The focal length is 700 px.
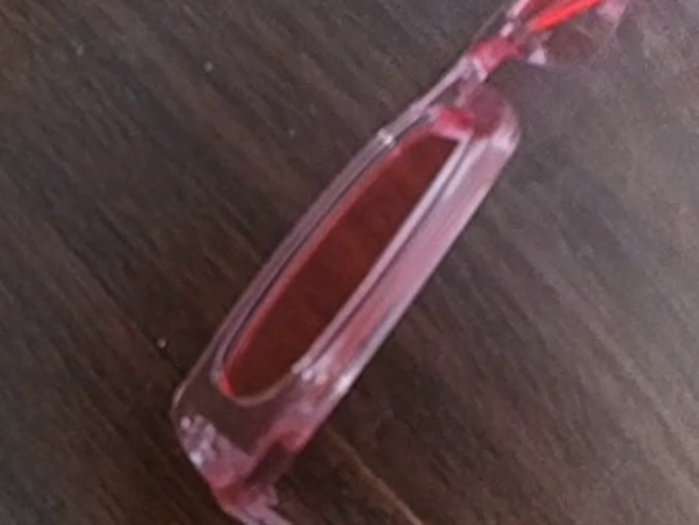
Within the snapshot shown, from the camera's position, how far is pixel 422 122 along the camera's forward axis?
12.4cm

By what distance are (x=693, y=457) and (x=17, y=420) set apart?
13.2 centimetres

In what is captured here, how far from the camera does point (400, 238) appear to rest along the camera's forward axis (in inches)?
4.74

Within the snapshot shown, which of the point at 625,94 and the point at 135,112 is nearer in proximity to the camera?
the point at 135,112

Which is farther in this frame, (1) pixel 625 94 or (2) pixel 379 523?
(1) pixel 625 94

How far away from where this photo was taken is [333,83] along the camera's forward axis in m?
0.12

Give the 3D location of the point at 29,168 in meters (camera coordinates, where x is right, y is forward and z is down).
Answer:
(-0.052, 0.106, -0.017)

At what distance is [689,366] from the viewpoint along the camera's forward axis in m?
0.13

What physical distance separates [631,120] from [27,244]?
0.389 ft

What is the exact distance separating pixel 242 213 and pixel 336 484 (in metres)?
0.05

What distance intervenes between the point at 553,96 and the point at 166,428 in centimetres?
9.6

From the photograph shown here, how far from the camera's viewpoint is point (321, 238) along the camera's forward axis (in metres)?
0.12

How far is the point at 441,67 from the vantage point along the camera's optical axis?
12.7 cm

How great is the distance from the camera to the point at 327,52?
0.399 ft

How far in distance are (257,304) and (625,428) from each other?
0.249 ft

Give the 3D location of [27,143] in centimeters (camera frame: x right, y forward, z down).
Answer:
(-5.3, 10.7, -2.1)

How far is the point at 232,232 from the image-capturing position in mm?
113

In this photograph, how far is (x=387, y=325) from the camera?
0.387 ft

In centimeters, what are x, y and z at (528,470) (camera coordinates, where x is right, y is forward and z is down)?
(3.4, 12.2, 3.7)
